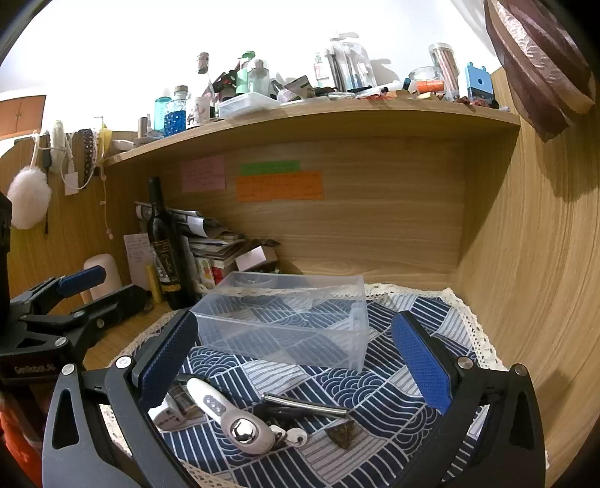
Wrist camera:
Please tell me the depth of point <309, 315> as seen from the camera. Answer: Around 16.6in.
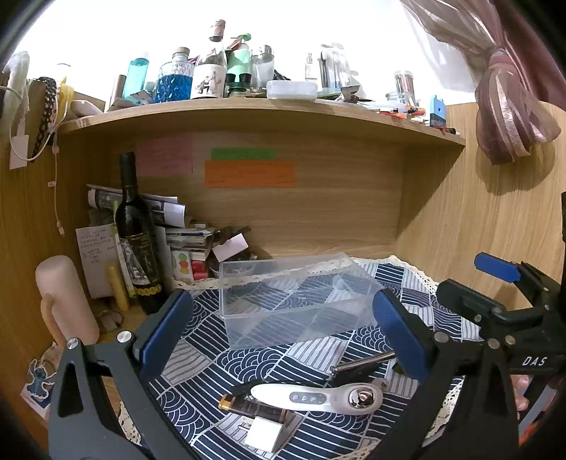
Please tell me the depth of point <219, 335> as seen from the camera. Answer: Around 11.7in.
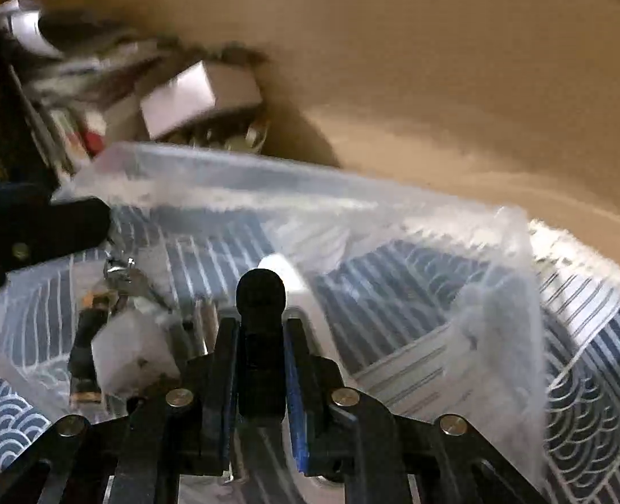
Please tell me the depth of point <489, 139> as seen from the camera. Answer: Around 9.2in.
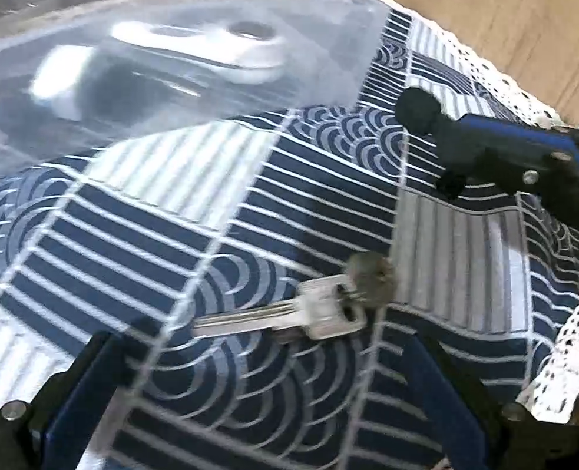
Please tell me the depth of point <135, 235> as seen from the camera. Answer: Around 5.5in.
